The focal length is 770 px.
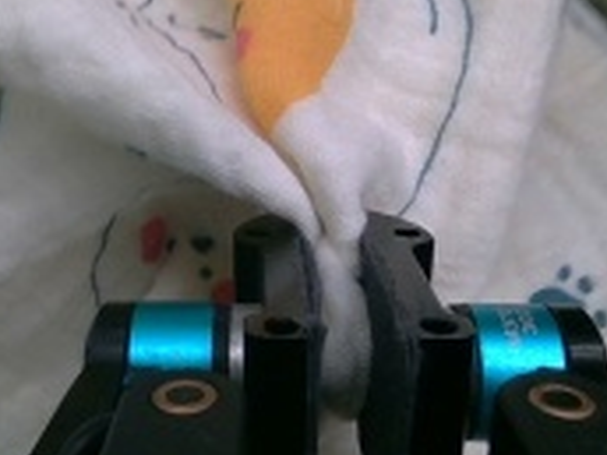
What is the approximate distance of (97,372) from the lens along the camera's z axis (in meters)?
0.078

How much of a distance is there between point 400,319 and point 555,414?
0.020 m

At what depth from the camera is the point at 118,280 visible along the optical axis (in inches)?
4.74

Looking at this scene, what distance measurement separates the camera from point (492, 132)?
0.419ft

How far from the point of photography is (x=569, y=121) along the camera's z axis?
149 mm

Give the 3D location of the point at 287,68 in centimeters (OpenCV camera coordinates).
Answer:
(-0.3, -2.4, 11.7)

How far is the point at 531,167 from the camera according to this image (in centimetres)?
14.2

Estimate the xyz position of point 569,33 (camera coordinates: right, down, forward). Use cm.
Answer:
(5.1, -3.7, 15.1)

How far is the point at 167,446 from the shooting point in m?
0.063

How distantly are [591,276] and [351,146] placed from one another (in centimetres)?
5.9

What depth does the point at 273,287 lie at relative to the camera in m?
0.089

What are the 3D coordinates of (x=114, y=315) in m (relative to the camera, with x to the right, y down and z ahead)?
(-0.021, 0.010, 0.085)

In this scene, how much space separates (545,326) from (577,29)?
0.087m

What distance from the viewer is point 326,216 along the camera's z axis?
0.110 m

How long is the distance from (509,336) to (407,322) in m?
0.011

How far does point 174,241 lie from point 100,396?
4.8cm

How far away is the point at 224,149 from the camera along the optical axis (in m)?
0.101

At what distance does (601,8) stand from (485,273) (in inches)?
2.40
